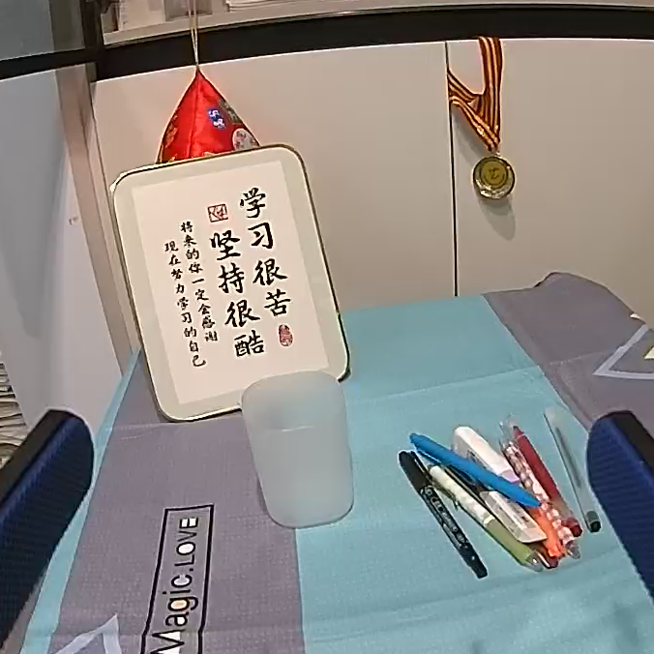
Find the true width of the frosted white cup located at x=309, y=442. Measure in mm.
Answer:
Approximately 64 mm.
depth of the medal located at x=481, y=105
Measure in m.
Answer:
The camera is 0.809 m from the medal located at x=481, y=105.
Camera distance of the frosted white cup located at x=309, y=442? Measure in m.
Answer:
Maybe 0.369 m.
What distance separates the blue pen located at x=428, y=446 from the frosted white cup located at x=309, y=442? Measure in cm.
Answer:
Straight line: 13.1 cm.
